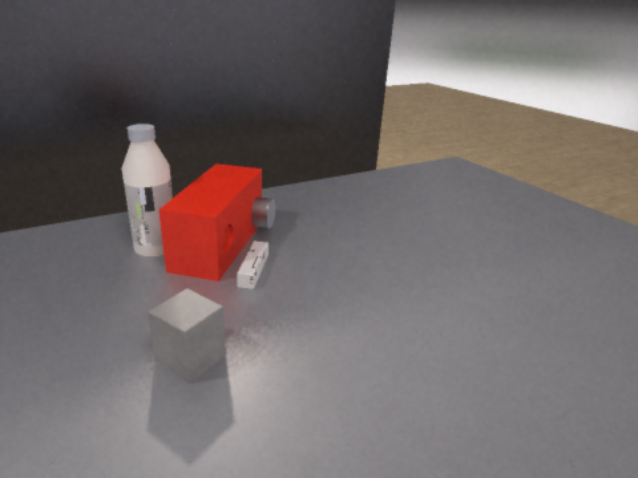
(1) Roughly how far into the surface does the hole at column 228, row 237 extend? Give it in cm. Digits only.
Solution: 0.5
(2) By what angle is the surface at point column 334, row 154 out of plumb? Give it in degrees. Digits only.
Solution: 0
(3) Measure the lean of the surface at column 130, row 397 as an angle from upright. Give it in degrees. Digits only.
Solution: 90
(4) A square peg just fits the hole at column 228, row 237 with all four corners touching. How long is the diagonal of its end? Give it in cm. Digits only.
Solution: 3.3
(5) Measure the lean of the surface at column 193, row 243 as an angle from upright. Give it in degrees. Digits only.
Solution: 0
